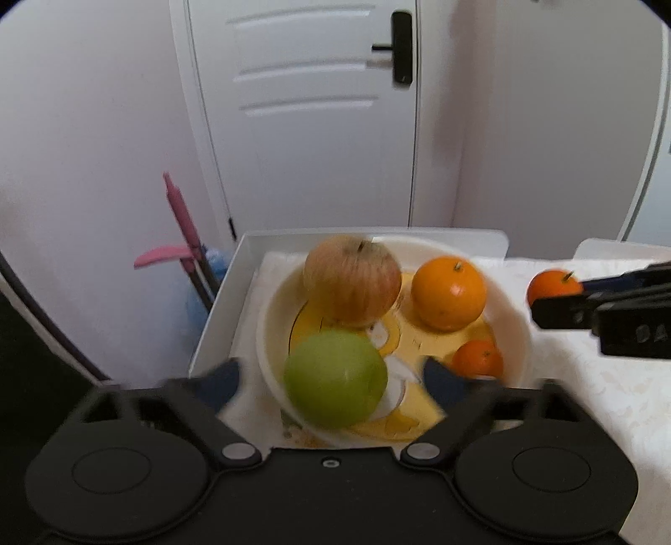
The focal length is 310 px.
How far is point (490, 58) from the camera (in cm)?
65.1
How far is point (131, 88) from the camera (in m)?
0.596
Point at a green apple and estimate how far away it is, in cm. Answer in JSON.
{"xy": [334, 373], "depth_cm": 14.1}
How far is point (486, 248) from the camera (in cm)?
29.7
